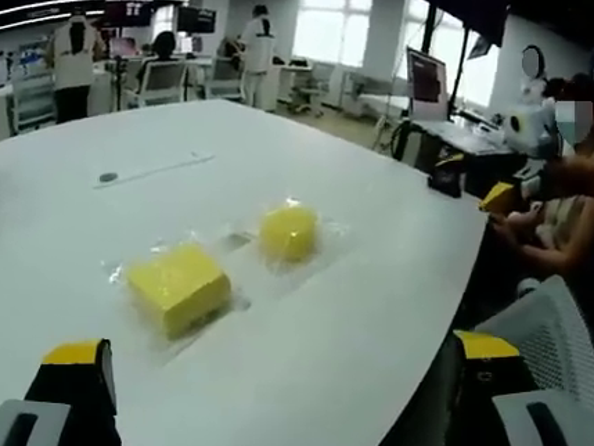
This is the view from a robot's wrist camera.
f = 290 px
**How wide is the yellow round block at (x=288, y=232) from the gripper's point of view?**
0.079 metres

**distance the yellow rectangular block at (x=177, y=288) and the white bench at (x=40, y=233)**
0.280 metres

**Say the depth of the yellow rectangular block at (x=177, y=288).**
0.258 metres

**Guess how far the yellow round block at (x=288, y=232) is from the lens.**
0.372 metres

